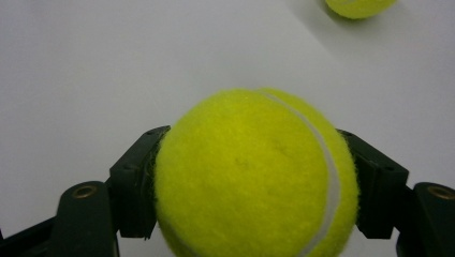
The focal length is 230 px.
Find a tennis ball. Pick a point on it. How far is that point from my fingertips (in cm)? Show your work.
Where the fingertips would meet: pixel (245, 146), depth ~ 11.2 cm
Tennis ball: pixel (257, 184), depth ~ 6.1 cm
Forward = object depth - fingertip depth = 6.1 - 11.2 = -5.1 cm
Right of the fingertips ~ -0.1 cm
Down from the fingertips ~ 0.6 cm
Distance = sqrt(forward**2 + right**2 + down**2) = sqrt((-5.1)**2 + (-0.1)**2 + 0.6**2) = 5.1 cm
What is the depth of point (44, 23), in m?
0.197
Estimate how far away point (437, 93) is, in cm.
18.5
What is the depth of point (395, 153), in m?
0.168
